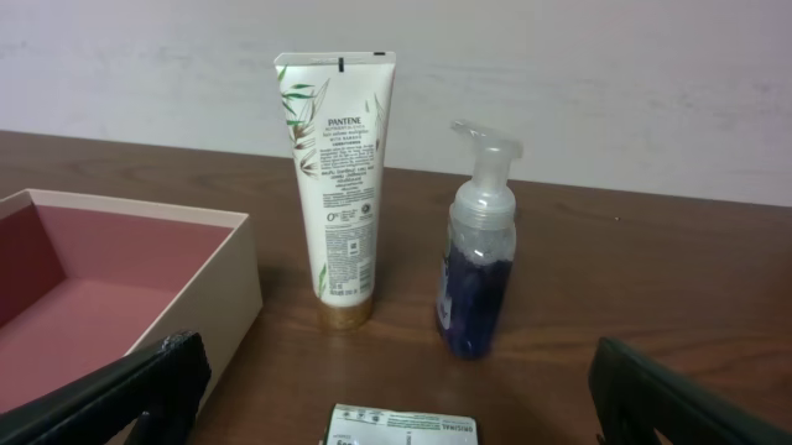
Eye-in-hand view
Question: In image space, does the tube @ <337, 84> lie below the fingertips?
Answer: no

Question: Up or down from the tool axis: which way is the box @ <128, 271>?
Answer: down

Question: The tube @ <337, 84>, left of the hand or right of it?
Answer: left

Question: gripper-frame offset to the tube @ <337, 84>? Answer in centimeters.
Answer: 3.4 cm to the left / 4.6 cm up / 17.8 cm forward

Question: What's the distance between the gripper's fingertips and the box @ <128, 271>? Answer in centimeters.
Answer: 34.4 cm

